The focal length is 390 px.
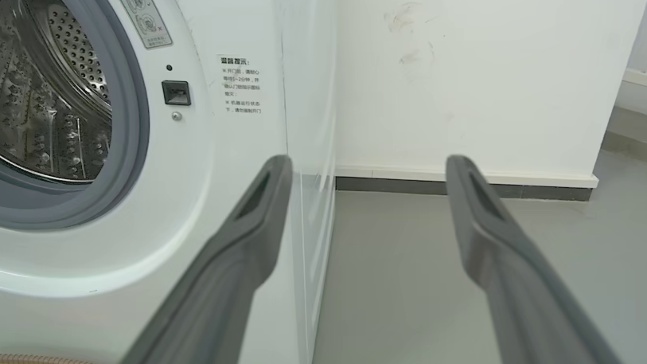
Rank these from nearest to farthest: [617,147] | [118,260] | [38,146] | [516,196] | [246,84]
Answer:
[246,84]
[118,260]
[38,146]
[516,196]
[617,147]

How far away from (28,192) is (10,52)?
335mm

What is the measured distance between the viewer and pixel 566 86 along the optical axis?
2.783ft

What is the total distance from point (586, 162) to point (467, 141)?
0.31 m

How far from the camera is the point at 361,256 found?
856 mm

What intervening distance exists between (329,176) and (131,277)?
39.9cm

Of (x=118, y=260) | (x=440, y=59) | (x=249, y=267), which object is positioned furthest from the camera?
(x=440, y=59)

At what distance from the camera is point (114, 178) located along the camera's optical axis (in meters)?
0.41

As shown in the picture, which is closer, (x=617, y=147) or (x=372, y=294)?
(x=372, y=294)

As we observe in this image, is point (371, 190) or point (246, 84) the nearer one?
point (246, 84)

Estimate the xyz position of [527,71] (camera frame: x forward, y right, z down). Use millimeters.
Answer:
(845, 468, -254)

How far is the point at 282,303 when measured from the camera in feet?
1.50

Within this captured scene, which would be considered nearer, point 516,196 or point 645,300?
point 645,300

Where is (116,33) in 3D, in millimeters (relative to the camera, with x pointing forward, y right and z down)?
(336, -175, -125)

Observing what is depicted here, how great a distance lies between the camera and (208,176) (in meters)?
0.38

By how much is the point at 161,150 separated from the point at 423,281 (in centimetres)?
57.6

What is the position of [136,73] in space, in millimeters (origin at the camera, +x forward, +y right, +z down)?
(353, -164, -96)

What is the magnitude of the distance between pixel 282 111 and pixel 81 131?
22.63 inches

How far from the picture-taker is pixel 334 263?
843 mm

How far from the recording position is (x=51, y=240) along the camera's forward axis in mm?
474

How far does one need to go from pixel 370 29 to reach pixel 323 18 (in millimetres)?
367

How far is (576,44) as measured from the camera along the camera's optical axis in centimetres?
80.0

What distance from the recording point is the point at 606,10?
759 millimetres
